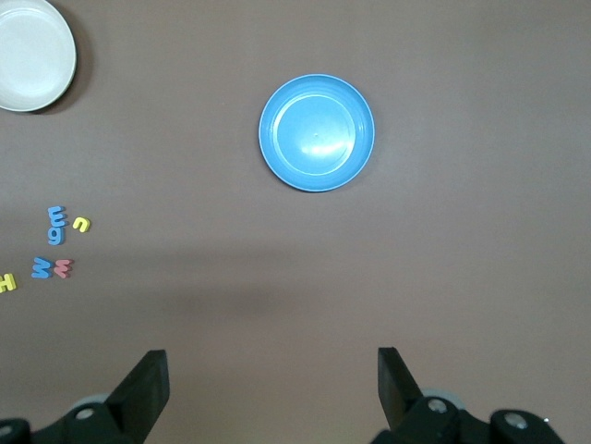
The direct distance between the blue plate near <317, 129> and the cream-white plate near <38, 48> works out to 50.7 cm.
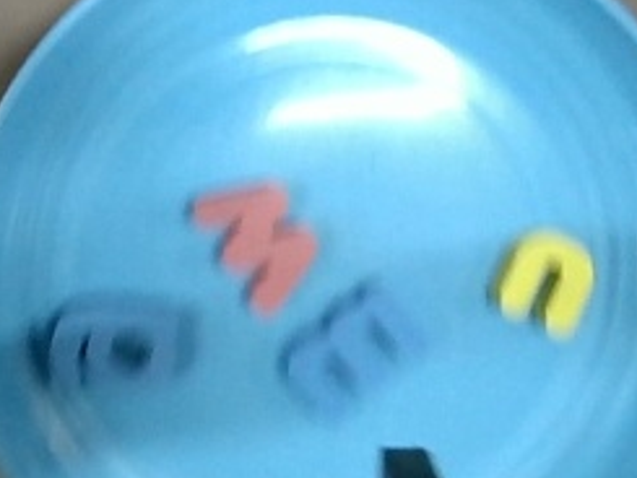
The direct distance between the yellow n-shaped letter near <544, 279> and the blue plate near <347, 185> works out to 6.0 cm.
